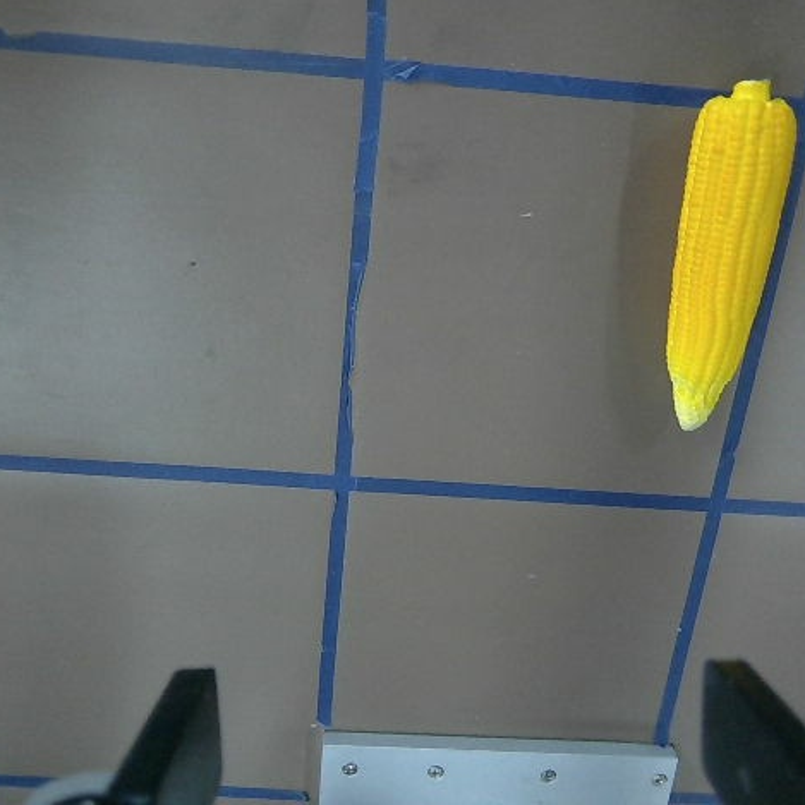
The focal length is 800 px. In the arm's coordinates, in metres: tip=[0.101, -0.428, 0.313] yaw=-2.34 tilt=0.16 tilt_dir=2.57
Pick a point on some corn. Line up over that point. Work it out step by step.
Corn: at (745, 131)
Spot straight below the gripper: (402, 355)
Offset right in the picture ≈ 0.168 m
Offset up in the picture ≈ 0.117 m
Picture right, in the arm's axes = (cos(yaw), sin(yaw)) = (cos(-2.34), sin(-2.34)) = (-0.696, -0.718)
Picture up, in the arm's axes = (-sin(yaw), cos(yaw)) = (0.718, -0.696)
Move = offset right × picture right + offset up × picture up = 0.168 × (-0.696, -0.718) + 0.117 × (0.718, -0.696) = (-0.033, -0.202) m
Target = tip + move = (0.101, -0.428) + (-0.033, -0.202) = (0.068, -0.630) m
Length of the move = √((-0.033)² + (-0.202)²) = 0.205 m
Lined up already (within 0.02 m)? 0.205 ≥ 0.02, so no
